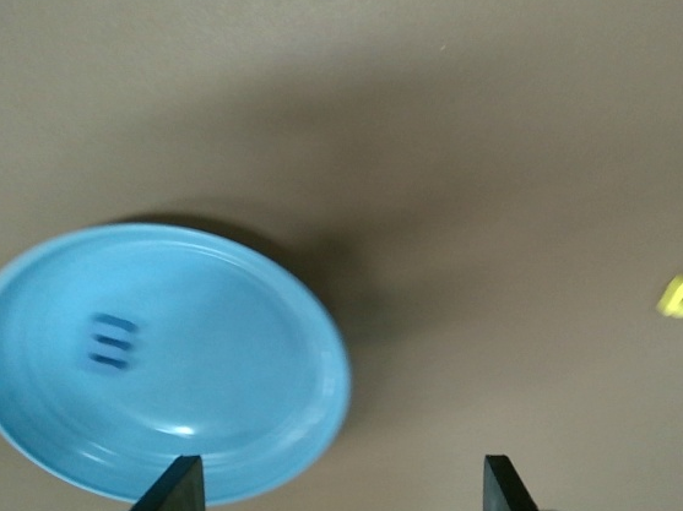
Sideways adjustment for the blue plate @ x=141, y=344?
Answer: For the blue plate: 4.9 inches left.
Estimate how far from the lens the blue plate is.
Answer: The camera is 10.8 inches from the blue plate.
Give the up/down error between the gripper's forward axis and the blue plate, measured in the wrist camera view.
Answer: I'd say 0.7 inches up.
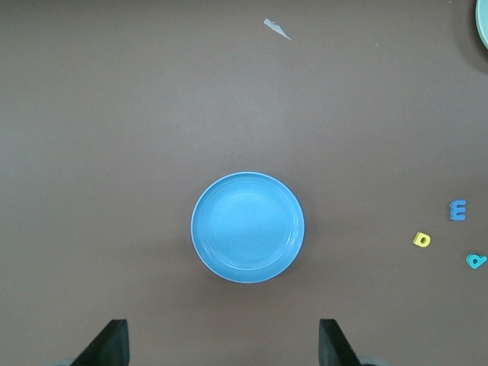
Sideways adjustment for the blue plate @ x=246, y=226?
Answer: For the blue plate @ x=246, y=226: 0.5 inches right.
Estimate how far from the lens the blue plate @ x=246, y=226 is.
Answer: The camera is 23.0 inches from the blue plate @ x=246, y=226.
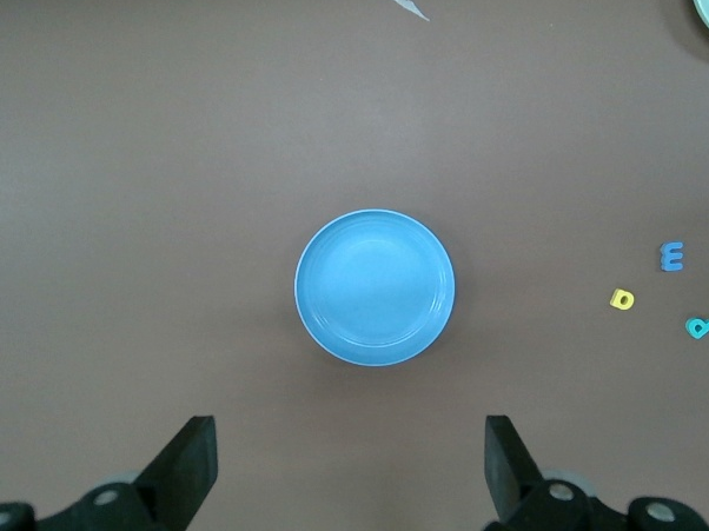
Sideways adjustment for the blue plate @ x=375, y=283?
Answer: For the blue plate @ x=375, y=283: 0.1 inches right.
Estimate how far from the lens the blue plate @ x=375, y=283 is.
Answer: The camera is 22.9 inches from the blue plate @ x=375, y=283.
